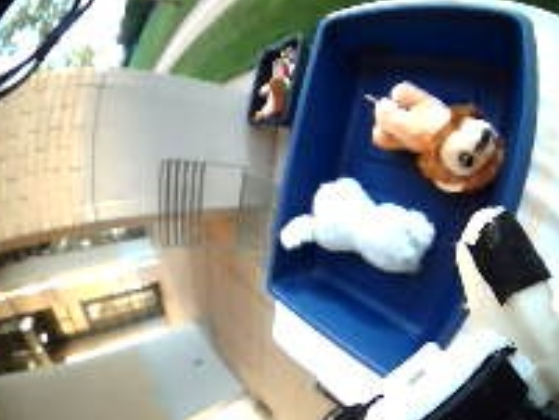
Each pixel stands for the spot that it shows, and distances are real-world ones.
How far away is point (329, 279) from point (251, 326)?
7.095ft

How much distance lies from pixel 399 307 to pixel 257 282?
1.819m

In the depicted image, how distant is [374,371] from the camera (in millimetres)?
171

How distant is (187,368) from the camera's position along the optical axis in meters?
2.827

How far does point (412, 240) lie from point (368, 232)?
45 millimetres

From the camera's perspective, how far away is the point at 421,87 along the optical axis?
0.208 meters

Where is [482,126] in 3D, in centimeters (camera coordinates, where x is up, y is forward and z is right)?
(7.7, 11.8, 16.0)

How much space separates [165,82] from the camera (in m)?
1.049

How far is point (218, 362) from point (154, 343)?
1.365 metres

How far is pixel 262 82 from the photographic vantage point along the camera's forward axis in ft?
4.360

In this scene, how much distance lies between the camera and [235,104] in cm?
135.2

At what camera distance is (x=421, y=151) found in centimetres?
17.9

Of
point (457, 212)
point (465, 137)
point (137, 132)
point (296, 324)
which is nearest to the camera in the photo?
point (465, 137)

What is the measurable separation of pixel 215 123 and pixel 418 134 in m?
1.340

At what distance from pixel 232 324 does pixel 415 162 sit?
2.849m

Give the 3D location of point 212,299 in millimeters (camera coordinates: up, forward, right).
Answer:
(-1264, 2882, -1009)

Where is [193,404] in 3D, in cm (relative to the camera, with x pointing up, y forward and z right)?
(-274.7, 219.8, -141.1)

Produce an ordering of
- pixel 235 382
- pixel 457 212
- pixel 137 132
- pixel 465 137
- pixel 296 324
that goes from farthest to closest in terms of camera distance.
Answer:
1. pixel 235 382
2. pixel 137 132
3. pixel 296 324
4. pixel 457 212
5. pixel 465 137

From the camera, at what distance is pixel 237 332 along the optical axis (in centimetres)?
239.6

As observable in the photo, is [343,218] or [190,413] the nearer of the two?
[343,218]

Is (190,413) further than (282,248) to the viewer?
Yes

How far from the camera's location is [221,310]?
2.702 meters

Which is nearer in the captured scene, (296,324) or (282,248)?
(282,248)
